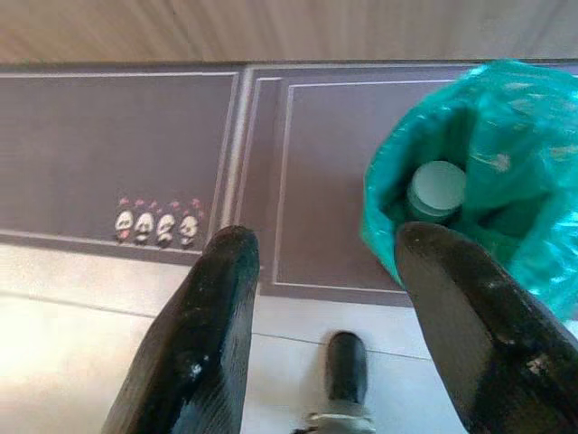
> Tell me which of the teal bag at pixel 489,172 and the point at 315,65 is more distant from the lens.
The point at 315,65
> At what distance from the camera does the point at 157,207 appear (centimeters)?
76.2 centimeters
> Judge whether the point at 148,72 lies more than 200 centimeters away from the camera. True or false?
False
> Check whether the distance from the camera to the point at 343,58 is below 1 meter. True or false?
True
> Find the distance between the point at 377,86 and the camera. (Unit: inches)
28.5 inches
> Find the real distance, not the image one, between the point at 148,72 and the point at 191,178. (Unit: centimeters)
29.4 centimeters
